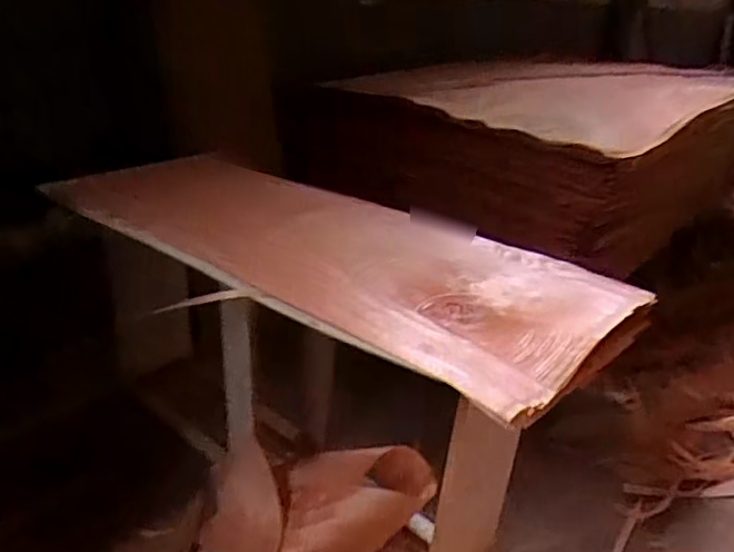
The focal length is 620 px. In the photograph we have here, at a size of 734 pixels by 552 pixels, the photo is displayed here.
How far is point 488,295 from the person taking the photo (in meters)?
0.95

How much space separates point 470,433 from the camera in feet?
3.59

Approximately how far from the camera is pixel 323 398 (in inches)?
56.88

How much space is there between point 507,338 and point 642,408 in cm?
120.2

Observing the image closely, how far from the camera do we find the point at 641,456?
165.8cm

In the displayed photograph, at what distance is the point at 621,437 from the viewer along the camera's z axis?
5.612 ft

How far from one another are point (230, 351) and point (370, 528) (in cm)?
48.0

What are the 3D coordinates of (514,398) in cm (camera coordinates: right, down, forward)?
(18.1, 15.1, 76.7)

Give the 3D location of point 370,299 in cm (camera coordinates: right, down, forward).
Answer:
(0.6, 3.6, 94.6)

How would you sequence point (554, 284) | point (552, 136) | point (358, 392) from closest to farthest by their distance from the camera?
point (554, 284), point (358, 392), point (552, 136)

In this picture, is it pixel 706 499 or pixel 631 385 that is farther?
pixel 631 385

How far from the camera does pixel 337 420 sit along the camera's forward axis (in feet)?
4.86

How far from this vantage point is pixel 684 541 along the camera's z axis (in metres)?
1.43

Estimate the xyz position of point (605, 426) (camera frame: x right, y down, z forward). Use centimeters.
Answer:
(66.6, 42.1, 174.4)

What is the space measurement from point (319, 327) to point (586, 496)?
0.96 meters

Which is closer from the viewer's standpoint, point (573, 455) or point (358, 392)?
point (358, 392)

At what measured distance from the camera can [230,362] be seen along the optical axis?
4.611 feet

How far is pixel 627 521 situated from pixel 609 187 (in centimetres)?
85.2

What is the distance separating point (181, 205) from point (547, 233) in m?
1.00

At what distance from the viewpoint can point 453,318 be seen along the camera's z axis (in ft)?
2.96

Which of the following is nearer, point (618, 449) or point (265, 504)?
point (265, 504)

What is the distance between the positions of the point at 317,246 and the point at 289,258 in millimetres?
85

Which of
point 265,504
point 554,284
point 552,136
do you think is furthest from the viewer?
point 552,136
